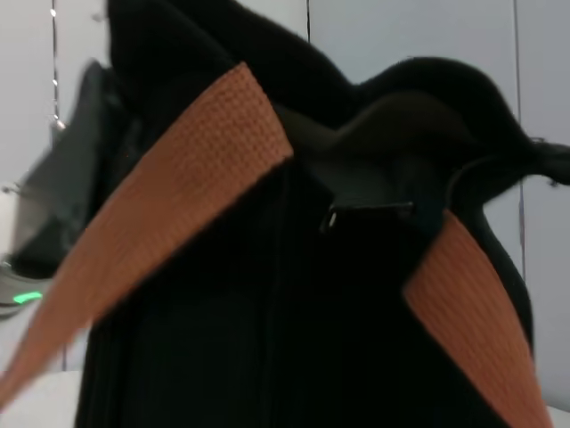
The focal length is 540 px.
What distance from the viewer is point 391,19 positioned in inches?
28.60

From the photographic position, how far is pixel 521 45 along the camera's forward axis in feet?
1.858

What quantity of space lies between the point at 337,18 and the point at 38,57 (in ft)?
1.393

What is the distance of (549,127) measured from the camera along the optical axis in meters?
0.540

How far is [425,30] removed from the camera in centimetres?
67.6

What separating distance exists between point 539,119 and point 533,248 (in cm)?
13.0

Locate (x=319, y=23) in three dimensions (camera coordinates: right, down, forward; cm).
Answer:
(4.5, -30.5, 86.3)

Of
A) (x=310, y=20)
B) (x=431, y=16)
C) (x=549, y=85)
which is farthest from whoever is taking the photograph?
(x=310, y=20)

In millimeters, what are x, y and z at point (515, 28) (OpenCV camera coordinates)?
(236, -196, 573)

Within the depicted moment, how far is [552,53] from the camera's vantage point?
21.13 inches

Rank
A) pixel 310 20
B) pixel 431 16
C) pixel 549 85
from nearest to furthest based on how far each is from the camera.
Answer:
pixel 549 85
pixel 431 16
pixel 310 20

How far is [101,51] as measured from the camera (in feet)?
2.417

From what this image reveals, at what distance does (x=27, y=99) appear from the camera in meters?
0.696

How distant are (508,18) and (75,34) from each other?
537 mm

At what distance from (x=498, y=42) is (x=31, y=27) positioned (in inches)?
22.39

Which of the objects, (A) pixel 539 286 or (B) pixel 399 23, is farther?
(B) pixel 399 23

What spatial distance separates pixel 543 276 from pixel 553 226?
51 mm

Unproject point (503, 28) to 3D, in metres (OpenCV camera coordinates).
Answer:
(0.228, -0.201, 0.584)

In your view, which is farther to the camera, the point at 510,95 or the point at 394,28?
the point at 394,28

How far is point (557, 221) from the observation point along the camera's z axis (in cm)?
53.0

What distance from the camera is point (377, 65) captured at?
2.458ft

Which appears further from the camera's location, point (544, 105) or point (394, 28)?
point (394, 28)

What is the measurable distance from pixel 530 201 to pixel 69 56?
59.3 cm
